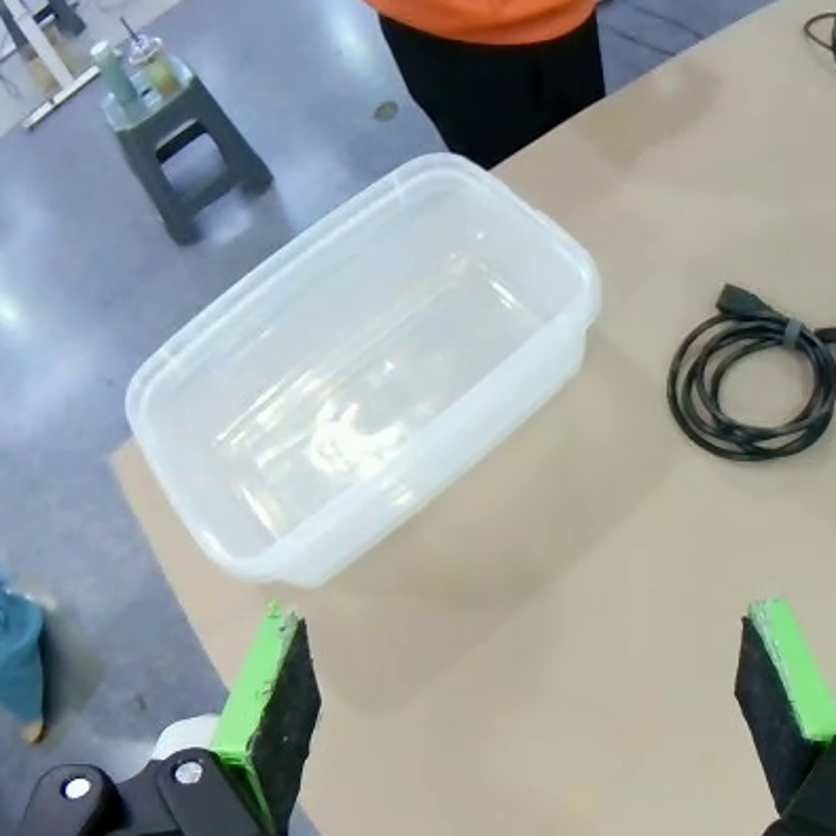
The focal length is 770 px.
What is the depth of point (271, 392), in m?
0.63
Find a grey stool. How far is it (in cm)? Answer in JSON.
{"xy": [151, 136], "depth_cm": 168.2}
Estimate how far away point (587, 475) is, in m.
0.58
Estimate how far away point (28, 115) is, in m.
2.52
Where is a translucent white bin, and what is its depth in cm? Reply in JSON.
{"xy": [386, 350], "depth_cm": 64.2}
